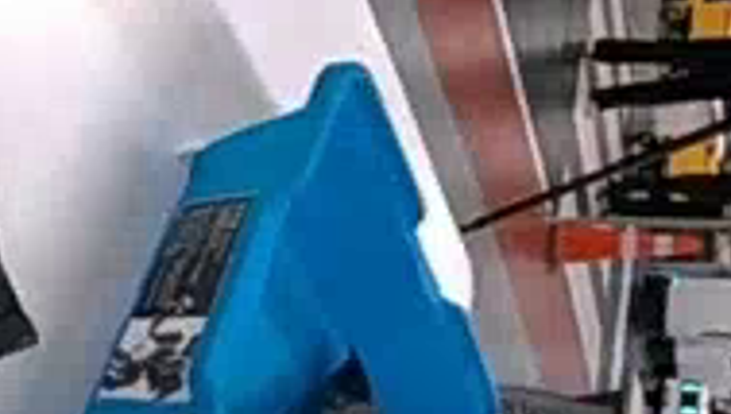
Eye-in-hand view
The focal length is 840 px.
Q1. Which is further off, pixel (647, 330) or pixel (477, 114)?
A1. Pixel (647, 330).

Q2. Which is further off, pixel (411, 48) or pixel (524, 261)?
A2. Pixel (524, 261).

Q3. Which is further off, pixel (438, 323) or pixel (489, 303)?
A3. Pixel (489, 303).

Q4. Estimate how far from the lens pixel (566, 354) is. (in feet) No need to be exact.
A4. Maybe 18 ft.

